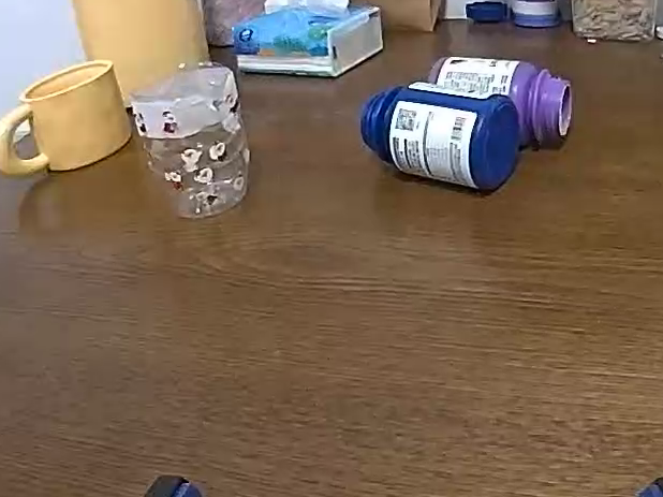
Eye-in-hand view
Prompt: How far does the blue bottle @ <461, 140> extend at its longest, in inches? Digits only.
Response: 4.1

Prompt: the blue bottle @ <461, 140> how wide
Answer in inches. Digits only.
Response: 2.1

Prompt: need distance the purple bottle @ <539, 97> to the tissue box @ <295, 39>
Answer in inches. Digits only.
Response: 12.2

